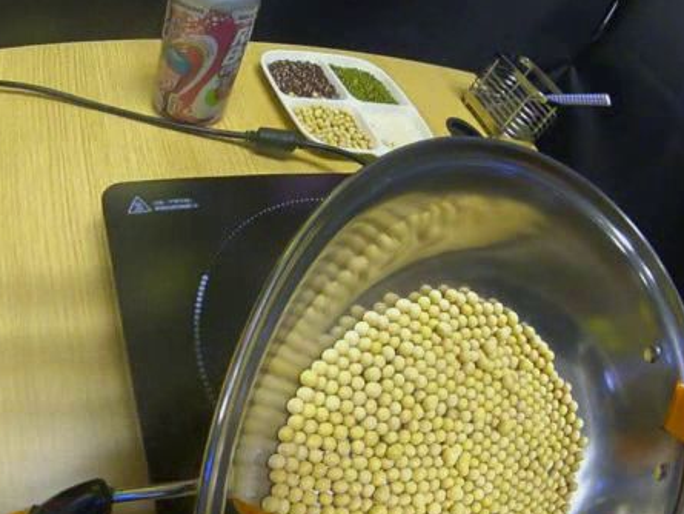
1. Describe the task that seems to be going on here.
Someone or a robot seems to be handling a metal pan of soybeans over a cooktop.
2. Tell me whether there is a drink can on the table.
Yes, there is.
3. Assess if pixel (389, 342) is at a larger distance from the camera than pixel (165, 159). Write 1 for yes and 0 for no.
0
4. Based on this photo, what's the distance between pixel (446, 71) and the induction cooktop at (169, 273) in mm?
544mm
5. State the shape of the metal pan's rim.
Round
6. How far back is pixel (117, 345) relative to pixel (509, 413), as seen by the camera in mm?
34mm
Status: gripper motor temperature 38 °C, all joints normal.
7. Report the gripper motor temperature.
The gripper motor temperature is 38 °C.
